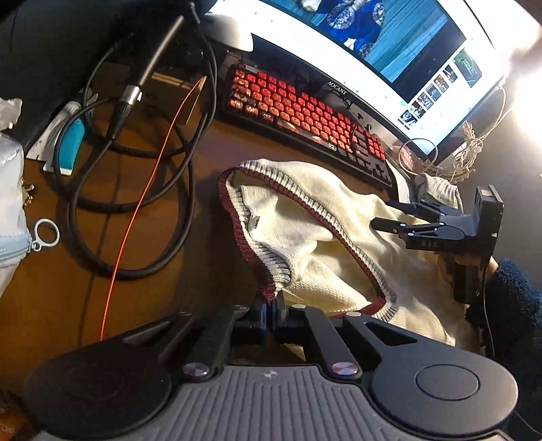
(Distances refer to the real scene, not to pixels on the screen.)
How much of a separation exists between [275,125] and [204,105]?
10.5cm

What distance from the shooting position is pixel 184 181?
0.726ft

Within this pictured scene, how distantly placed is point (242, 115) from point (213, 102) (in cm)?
8.3

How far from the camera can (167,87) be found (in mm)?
220

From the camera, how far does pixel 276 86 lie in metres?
0.364

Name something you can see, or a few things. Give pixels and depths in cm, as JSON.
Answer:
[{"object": "red-keyed keyboard", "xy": [305, 112], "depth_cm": 37.6}, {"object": "lit monitor", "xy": [389, 51], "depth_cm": 32.0}, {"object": "brown desk", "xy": [210, 244], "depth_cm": 20.1}, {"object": "cream knit sweater", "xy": [314, 233], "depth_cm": 21.8}]

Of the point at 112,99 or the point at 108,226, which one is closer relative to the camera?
the point at 108,226

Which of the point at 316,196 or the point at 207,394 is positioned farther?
the point at 316,196

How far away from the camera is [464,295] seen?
0.288m

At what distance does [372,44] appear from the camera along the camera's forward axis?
0.313 metres

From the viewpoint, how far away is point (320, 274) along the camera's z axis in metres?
0.191

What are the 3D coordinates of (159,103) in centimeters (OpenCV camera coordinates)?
(-12.7, -15.0, 23.5)

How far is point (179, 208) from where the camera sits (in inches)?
8.01

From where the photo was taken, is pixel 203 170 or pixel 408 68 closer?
pixel 203 170

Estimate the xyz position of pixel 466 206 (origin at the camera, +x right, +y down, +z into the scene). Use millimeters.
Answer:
(518, -82, 516)

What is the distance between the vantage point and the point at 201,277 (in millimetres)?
182

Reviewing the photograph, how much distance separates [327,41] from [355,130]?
191 mm

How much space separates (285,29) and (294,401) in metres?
0.441
